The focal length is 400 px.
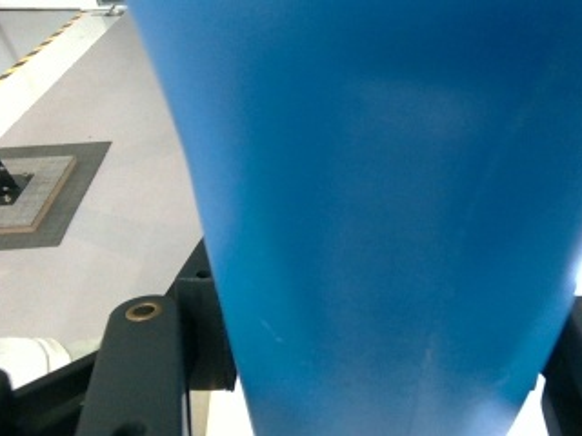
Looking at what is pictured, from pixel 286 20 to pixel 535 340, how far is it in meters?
0.06

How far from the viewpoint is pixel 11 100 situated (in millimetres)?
2215

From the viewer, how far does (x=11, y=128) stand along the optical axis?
200.5 cm

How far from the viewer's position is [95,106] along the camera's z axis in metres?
2.14

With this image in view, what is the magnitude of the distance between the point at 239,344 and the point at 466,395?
39 mm

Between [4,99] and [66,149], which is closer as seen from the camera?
[66,149]

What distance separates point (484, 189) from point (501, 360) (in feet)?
0.11

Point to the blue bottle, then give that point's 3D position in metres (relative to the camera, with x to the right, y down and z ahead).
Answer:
(415, 226), at (0.015, 0.001, 0.046)

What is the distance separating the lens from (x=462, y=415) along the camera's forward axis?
0.219 ft

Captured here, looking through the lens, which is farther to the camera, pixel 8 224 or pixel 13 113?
pixel 13 113

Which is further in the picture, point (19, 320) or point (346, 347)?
point (19, 320)

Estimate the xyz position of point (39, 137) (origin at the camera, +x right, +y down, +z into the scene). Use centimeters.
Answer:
(-119.5, -38.5, 191.6)

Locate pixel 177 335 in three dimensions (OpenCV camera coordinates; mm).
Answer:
(-20, 20, 69)

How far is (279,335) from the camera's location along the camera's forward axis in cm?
6.0

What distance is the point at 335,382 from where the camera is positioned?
0.207ft

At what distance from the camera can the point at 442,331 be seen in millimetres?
55

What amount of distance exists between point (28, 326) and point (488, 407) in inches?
52.25

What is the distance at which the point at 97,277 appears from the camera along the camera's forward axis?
4.064ft
